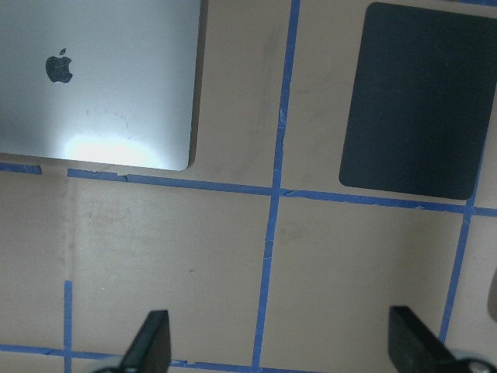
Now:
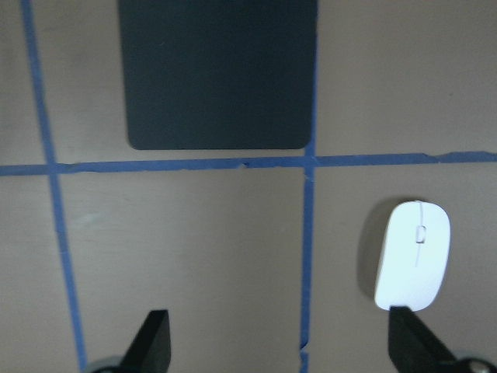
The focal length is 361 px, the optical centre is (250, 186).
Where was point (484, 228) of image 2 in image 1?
out of view
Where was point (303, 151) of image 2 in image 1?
[465, 201]
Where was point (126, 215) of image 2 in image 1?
[322, 234]
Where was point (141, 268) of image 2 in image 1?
[324, 277]
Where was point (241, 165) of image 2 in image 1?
[419, 206]
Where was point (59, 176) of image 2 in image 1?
[279, 197]
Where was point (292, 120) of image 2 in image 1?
[462, 178]
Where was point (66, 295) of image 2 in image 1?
[257, 293]
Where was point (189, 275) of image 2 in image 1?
[359, 287]
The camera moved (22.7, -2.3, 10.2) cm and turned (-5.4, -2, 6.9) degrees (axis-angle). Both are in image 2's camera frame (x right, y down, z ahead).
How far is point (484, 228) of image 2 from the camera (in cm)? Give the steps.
In image 1: out of view, so can't triangulate
Estimated depth ≈ 34.2 cm
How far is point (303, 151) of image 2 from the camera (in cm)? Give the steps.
In image 1: (465, 201)
Lens distortion: small
Without the rotation = (465, 201) rotated by (5.4, 2, -6.9) degrees = (482, 140)
Shift in x = 482 − 303 = 179 px
Pixels from centre = 482 − 250 = 232 px
Depth = (focal length × move right − pixels from centre × move ahead) ÷ shift = (361 × 22.7 − 232 × 10.2) ÷ 179 = (8194.7 − 2366.4) ÷ 179 = 5828.3 ÷ 179 = 32.6 cm
